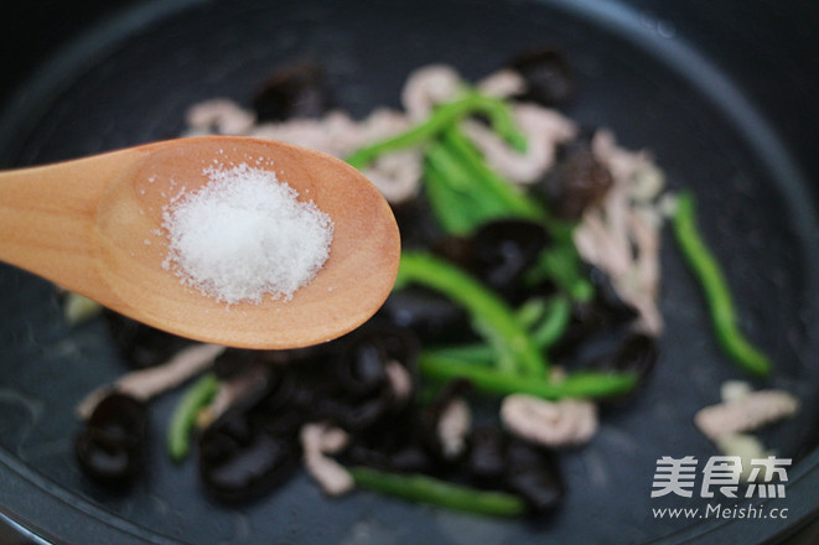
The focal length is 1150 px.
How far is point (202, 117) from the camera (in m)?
0.407
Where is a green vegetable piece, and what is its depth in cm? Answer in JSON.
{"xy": [525, 384], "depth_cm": 33.6}
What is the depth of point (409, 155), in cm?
38.9
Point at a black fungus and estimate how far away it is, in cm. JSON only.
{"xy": [244, 458], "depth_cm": 31.8}
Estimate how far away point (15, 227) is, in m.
0.288
